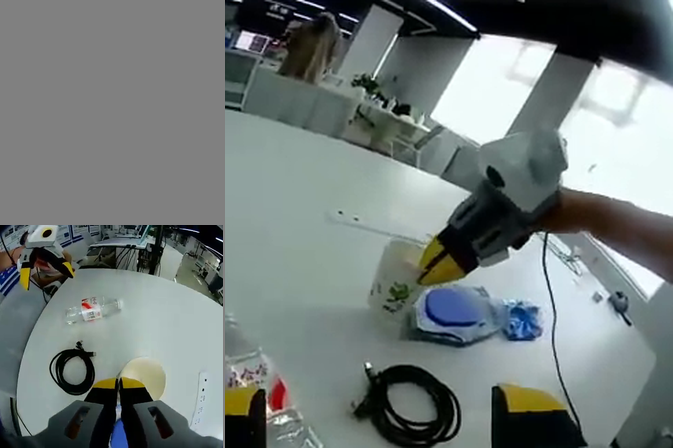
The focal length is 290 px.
Which is at less depth: the white power strip seen at [364, 221] or the spot at pixel [532, 73]? Use a full sentence. In the comparison between the white power strip seen at [364, 221] and the spot at pixel [532, 73], the closer to the camera is the white power strip seen at [364, 221].
Tell me how far into the scene the spot at pixel [373, 81] sits, measured from the camera. I need it in cm. Use a full sentence. The range from the camera to the spot at pixel [373, 81] is 332.1 centimetres.
how far is the paper cup seen at [395, 281] from the crumpled blue cloth seen at [524, 322] in real life
I need it in cm. Use a full sentence. The 3D distance between the crumpled blue cloth seen at [524, 322] and the paper cup seen at [395, 281] comes to 36.7 centimetres.
What distance is the blue-lidded pack seen at [453, 311] from the camera at? I need it in cm. Use a full sentence. The blue-lidded pack seen at [453, 311] sits 45.0 centimetres from the camera.
Straight-line distance, the spot at pixel [373, 81] to the white power strip seen at [364, 221]? I need it in cm. Use a full sentence. distance from the spot at pixel [373, 81] to the white power strip seen at [364, 221] is roughly 339.4 centimetres
For this image, determine the depth of the crumpled blue cloth seen at [524, 322]. I need it in cm. Use a full sentence. The camera sees the crumpled blue cloth seen at [524, 322] at a depth of 56.7 centimetres.
